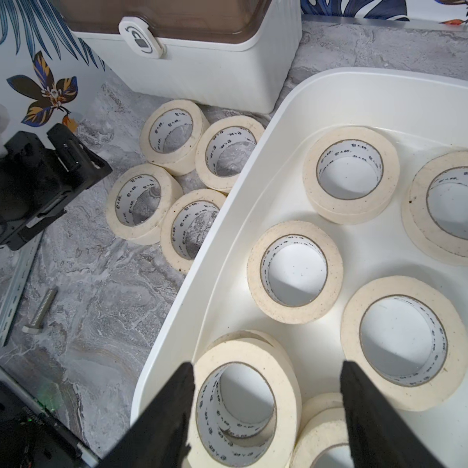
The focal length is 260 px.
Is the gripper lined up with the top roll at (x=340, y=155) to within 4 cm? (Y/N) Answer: N
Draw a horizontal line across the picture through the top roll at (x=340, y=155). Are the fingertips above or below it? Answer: below
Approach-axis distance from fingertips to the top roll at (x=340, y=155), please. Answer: 32.1 cm
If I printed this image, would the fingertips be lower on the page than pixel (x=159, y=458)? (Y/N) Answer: N
